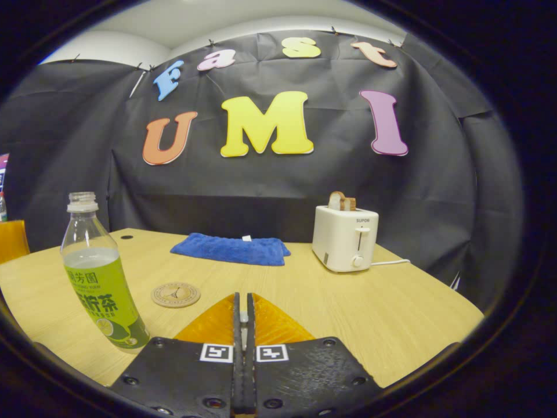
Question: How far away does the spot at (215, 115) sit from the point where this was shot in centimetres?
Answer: 68.2 centimetres

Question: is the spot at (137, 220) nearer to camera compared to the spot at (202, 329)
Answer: no

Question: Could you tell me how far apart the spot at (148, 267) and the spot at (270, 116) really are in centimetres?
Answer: 71.4 centimetres

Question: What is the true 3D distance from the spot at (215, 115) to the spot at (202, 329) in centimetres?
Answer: 84.8 centimetres

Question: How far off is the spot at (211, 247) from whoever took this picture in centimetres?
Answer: 52.1 centimetres

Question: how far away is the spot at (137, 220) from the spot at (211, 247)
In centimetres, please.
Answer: 57.2 centimetres

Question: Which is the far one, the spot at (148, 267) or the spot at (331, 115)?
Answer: the spot at (331, 115)

